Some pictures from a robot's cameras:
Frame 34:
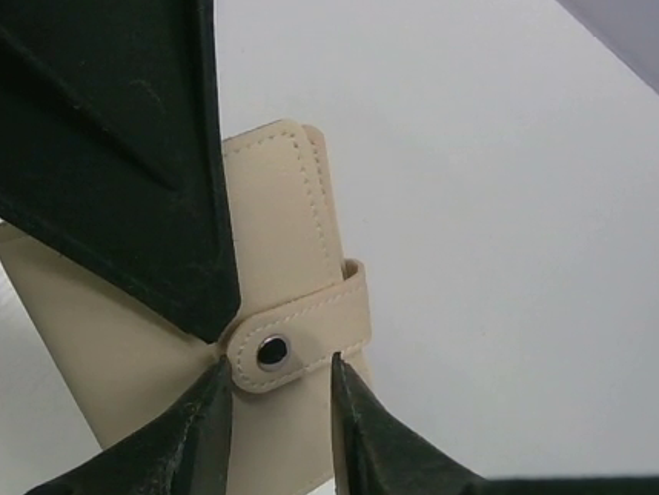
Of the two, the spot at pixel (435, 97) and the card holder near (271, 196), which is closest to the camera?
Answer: card holder near (271, 196)
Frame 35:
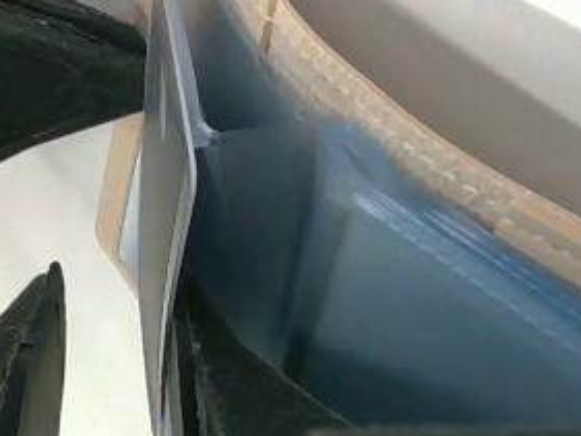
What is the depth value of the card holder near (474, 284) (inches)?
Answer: 3.6
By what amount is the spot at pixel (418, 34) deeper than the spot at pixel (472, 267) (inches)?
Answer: 1.2
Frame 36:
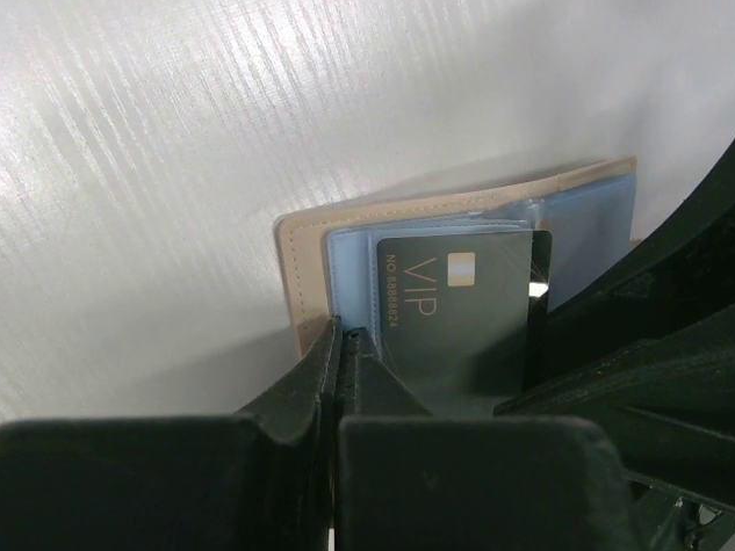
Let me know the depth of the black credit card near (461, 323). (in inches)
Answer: 5.7
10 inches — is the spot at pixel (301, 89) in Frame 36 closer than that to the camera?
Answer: Yes.
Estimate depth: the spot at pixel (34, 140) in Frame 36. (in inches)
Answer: 4.2
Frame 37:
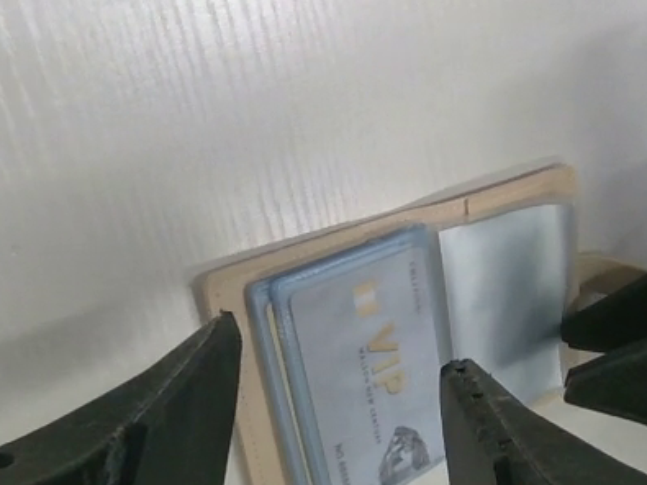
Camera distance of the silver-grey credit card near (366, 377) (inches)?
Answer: 9.1
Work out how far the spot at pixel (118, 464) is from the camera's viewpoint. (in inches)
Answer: 3.3
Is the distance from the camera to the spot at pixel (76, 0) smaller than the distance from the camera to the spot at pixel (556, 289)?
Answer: Yes.
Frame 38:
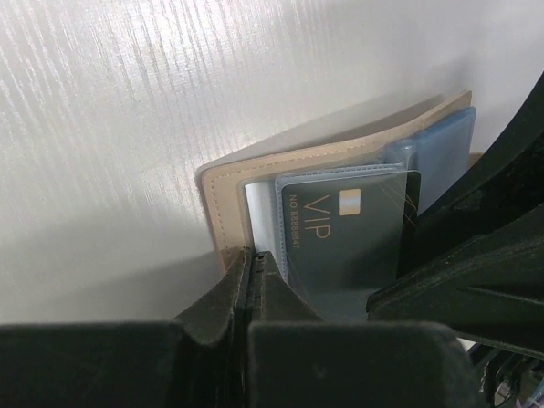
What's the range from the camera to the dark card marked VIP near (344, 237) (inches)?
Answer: 5.7
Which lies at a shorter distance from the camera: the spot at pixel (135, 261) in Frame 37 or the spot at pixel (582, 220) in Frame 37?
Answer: spot at pixel (135, 261) in Frame 37
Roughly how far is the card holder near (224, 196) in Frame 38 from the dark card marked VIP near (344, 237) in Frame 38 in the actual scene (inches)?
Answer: 2.0
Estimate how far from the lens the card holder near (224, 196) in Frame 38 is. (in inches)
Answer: 5.4
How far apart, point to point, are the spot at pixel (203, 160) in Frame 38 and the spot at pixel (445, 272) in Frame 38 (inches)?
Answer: 3.8
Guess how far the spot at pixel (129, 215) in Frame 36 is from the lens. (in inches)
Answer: 4.7
